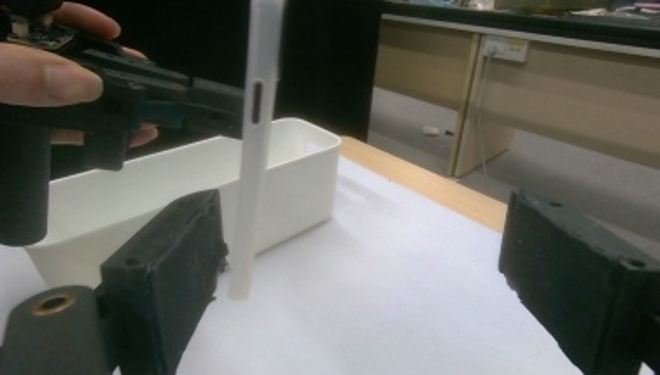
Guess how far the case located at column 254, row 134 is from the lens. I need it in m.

~0.140 meters

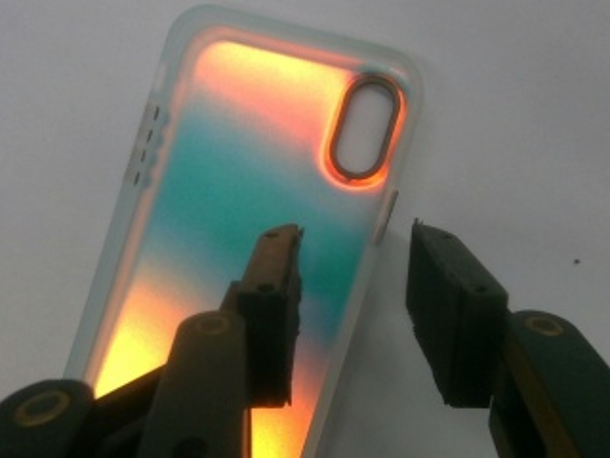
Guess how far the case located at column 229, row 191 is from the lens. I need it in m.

~0.130 meters

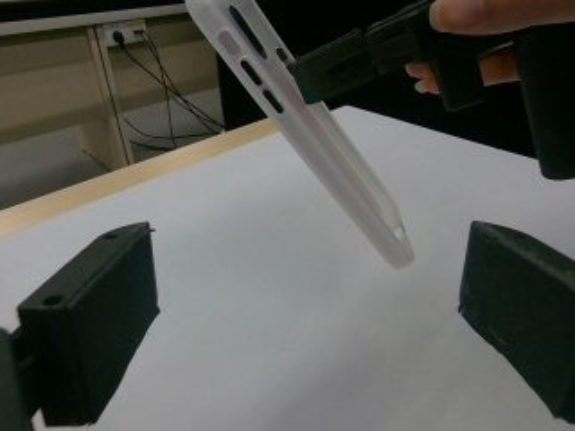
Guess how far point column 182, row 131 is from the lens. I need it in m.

~2.186 meters

